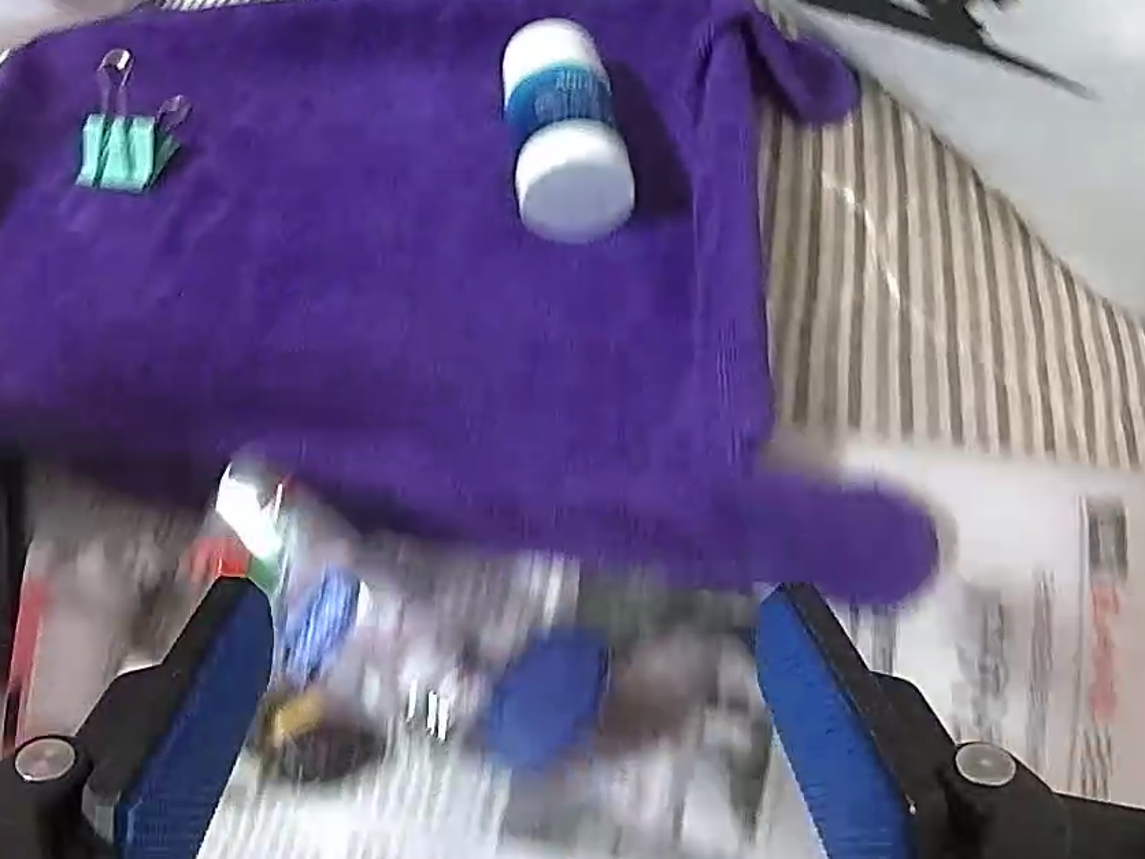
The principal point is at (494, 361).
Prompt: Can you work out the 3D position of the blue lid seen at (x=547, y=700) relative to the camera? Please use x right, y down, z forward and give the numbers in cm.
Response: [0.6, 6.7, 16.5]

